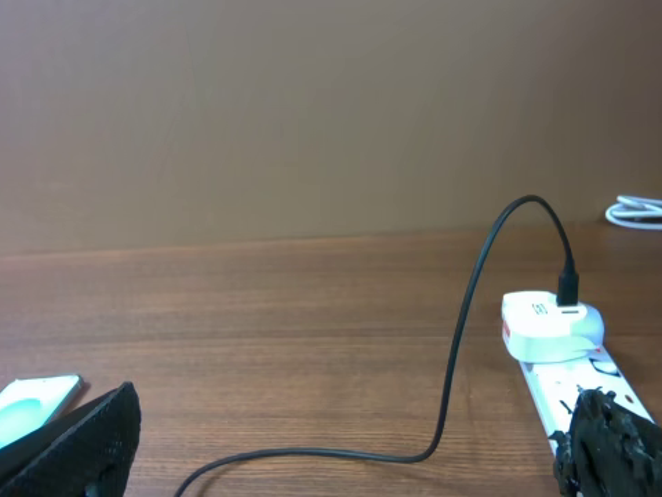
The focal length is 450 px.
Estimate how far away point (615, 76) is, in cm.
53.7
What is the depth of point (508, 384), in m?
0.347
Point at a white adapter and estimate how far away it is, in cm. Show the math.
Location: (550, 333)
Endpoints: (526, 380), (601, 346)
Size in pixels = √((601 - 526)² + (380 - 346)²) = 82 px
Real size ≈ 6.1 cm
Depth = focal length × real size / size in pixels = 450 × 6.1 / 82 = 33.5 cm
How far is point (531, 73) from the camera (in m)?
0.539
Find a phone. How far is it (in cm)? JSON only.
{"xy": [26, 405], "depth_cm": 35.4}
